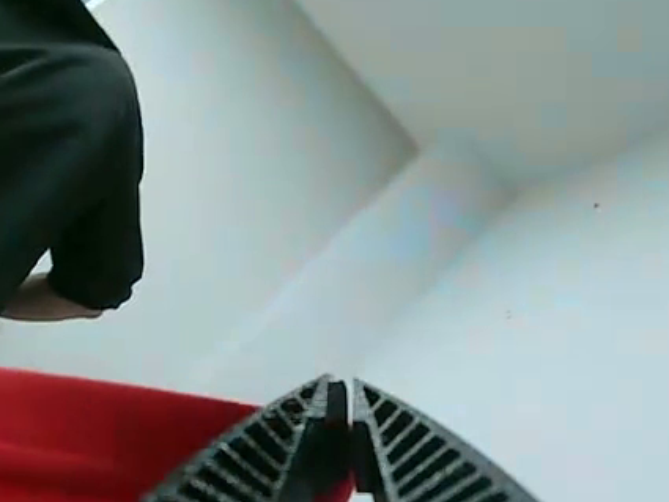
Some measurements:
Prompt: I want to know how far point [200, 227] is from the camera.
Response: 5.0 feet.

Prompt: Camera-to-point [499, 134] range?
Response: 4.8 feet.

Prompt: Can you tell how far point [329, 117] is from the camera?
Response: 5.4 feet.

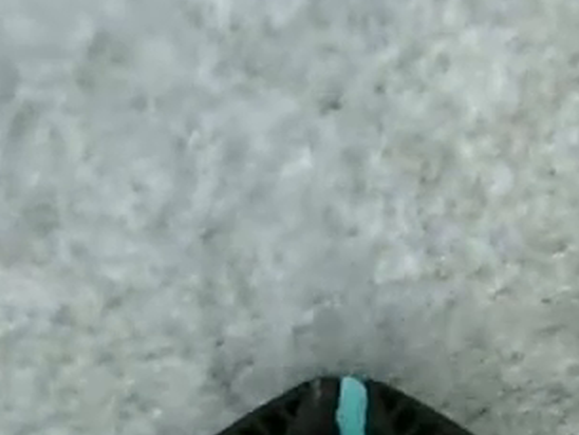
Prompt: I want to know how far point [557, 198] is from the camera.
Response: 0.4 feet.

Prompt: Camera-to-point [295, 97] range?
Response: 0.4 feet.

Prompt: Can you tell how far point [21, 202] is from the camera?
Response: 0.4 feet.

